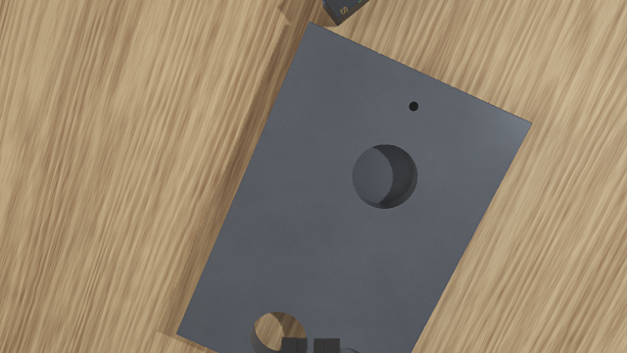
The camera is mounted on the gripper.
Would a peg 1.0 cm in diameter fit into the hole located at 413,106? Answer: No.
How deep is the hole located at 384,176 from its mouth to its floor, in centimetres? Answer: 1.4
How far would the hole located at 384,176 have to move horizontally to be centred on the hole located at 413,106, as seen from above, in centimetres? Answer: 4.2
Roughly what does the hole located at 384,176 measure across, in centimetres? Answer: 3.7
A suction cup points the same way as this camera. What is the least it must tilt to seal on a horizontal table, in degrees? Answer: 10
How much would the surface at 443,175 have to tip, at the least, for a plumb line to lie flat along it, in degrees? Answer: 90
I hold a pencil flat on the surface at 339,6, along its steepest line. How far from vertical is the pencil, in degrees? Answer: 90
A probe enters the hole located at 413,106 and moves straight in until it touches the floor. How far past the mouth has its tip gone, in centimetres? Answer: 0.9
